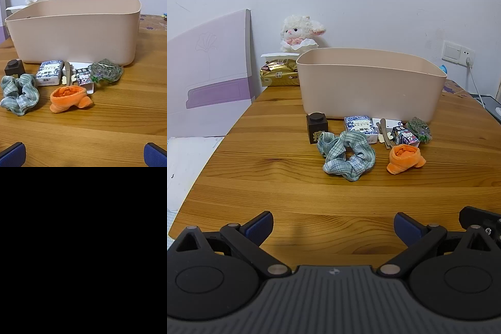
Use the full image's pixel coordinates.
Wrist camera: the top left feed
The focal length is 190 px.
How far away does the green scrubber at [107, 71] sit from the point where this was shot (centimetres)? 32.6
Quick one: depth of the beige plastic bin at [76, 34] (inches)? 13.1
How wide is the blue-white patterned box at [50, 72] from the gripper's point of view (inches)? 2.1
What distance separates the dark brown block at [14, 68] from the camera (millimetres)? 346
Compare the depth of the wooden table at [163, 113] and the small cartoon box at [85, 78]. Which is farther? small cartoon box
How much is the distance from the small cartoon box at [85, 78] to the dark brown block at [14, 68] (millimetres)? 146
